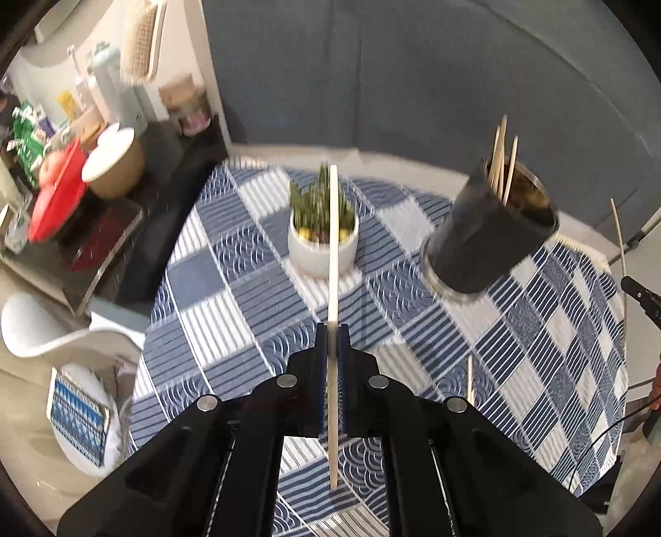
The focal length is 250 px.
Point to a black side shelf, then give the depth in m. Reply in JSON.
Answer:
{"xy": [124, 231], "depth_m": 0.236}

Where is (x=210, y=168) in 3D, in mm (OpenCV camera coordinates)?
(-206, -175, 383)

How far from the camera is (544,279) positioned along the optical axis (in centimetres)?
33.1

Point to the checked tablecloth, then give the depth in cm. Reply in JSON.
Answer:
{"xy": [231, 289], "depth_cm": 29.4}

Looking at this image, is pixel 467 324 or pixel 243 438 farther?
pixel 467 324

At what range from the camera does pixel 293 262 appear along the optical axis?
0.303 m

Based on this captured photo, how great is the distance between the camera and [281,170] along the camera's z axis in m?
0.380

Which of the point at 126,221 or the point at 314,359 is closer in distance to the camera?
the point at 314,359

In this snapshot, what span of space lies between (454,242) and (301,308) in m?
0.187

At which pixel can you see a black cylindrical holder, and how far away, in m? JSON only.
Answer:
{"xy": [491, 231], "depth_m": 0.200}

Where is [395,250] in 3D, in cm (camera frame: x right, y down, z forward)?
(8.6, -2.5, 32.7)

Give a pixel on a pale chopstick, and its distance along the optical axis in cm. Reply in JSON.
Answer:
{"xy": [334, 248], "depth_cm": 14.4}

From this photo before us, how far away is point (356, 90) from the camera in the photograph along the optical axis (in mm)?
302

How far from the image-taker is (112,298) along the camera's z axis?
0.697 ft

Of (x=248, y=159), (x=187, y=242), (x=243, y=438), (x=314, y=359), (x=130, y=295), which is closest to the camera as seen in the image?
(x=243, y=438)

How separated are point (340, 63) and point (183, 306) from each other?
0.384m

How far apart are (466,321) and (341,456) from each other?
225 mm

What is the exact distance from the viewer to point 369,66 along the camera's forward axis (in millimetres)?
264

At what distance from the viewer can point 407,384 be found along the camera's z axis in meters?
0.257

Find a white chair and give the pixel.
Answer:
(58,339)

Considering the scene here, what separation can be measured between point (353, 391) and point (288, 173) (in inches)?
14.39

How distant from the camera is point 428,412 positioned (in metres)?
0.066
